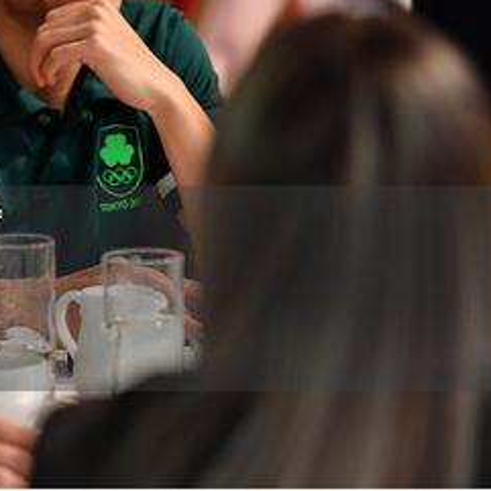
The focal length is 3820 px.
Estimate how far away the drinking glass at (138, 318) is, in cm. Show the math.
Edges: (136, 247), (140, 380)
Physical size ≈ 13.5 cm
Size in pixels = √((140 - 136)² + (380 - 247)²) = 133 px
Depth = focal length × physical size / size in pixels = 3820 × 13.5 / 133 = 387.7 cm
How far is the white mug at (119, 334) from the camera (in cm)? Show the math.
Edges: (56, 331), (183, 331)
Physical size ≈ 12.8 cm
Size in pixels = 183 - 56 = 127 px
Depth = focal length × physical size / size in pixels = 3820 × 12.8 / 127 = 385.0 cm
